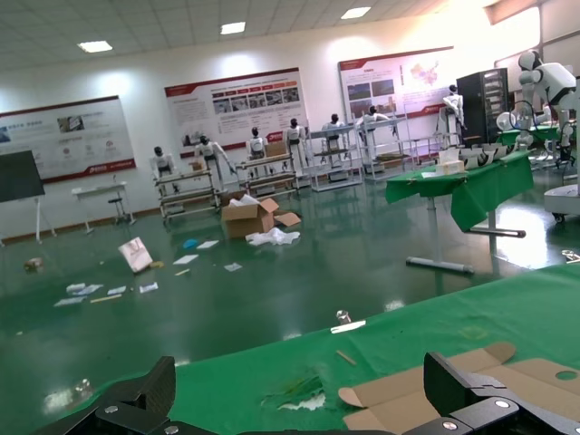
- measured distance the cardboard lid at (544, 381) to the spot at pixel (130, 325) (feet): 10
- front-most of the spot at pixel (378, 318), the cardboard lid at (544, 381): cardboard lid at (544, 381)
- viewer distance to the spot at pixel (449, 50) (feet): 24
- the spot at pixel (256, 206) rearward offset from the spot at pixel (130, 325) (feet): 5
- Distance (the spot at pixel (449, 50), the spot at pixel (453, 163)) (feet): 21
- lens-to-spot at pixel (453, 163) distance (feet): 8
